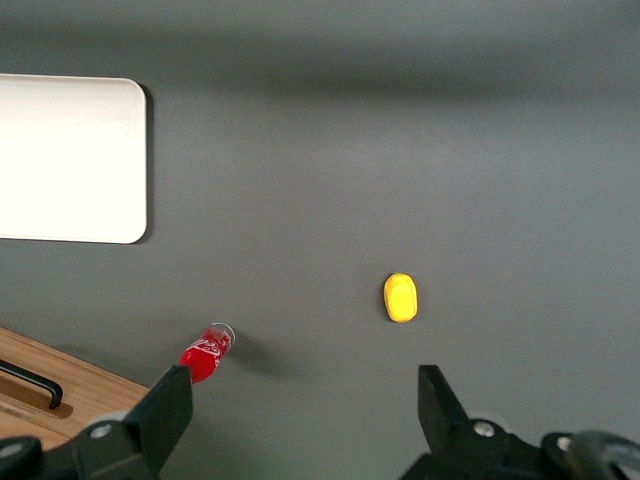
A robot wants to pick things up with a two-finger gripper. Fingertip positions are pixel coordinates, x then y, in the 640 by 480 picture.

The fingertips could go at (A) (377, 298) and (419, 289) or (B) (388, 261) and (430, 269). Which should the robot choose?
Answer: A

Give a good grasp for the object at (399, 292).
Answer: [[377, 296], [419, 293]]

